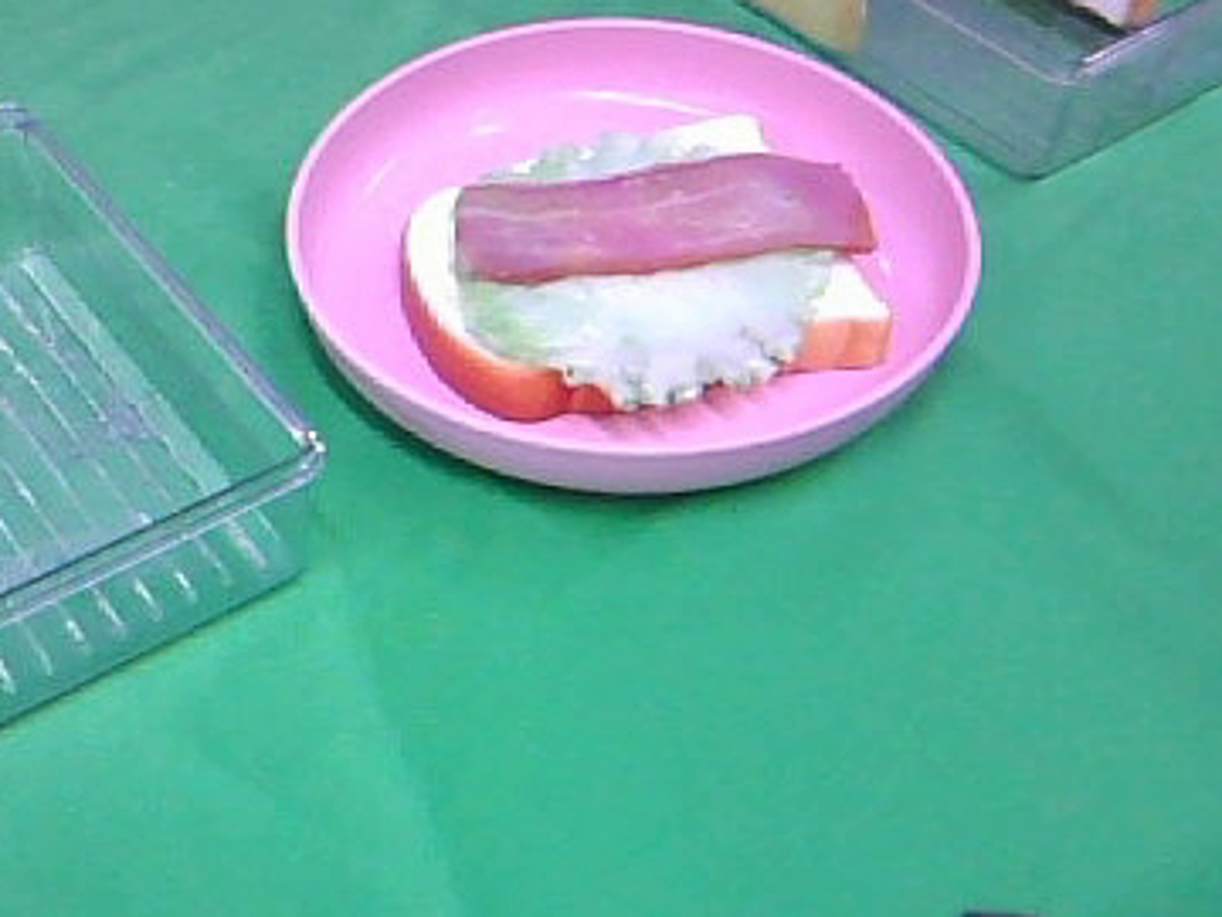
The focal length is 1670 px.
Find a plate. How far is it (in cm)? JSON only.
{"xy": [487, 100], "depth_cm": 57.7}
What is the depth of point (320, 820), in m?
0.41
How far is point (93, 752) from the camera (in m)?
0.43
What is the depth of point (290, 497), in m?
0.44
